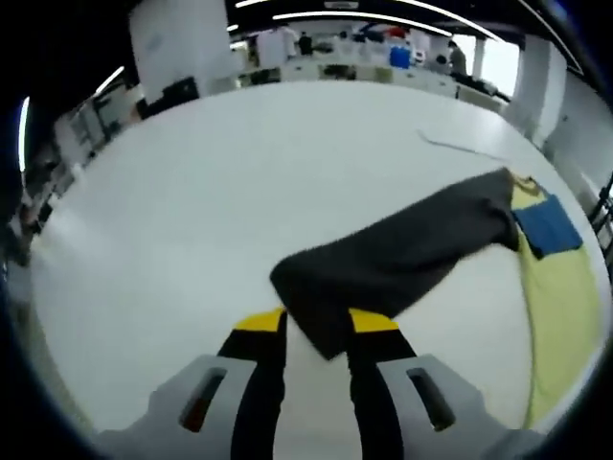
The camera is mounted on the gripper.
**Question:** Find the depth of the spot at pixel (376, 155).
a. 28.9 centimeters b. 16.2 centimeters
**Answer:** a

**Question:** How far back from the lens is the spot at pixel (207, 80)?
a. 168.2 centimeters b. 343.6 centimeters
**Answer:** a

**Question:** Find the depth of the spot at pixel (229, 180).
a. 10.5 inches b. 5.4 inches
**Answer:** a

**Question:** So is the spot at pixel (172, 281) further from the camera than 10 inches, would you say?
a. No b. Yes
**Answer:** a

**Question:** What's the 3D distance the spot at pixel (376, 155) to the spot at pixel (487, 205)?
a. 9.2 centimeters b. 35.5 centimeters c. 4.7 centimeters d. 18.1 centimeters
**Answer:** d

